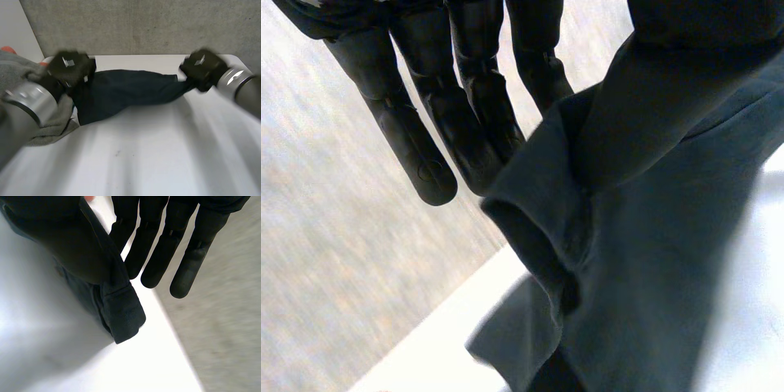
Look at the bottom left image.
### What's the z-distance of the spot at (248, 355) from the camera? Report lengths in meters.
0.521 m

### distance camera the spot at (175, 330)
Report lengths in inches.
26.5 in

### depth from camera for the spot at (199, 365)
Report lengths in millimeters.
618 mm

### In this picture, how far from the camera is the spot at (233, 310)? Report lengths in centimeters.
54.5 cm

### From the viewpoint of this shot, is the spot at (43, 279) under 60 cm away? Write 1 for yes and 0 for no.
1

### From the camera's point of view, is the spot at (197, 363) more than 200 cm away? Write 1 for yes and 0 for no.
0

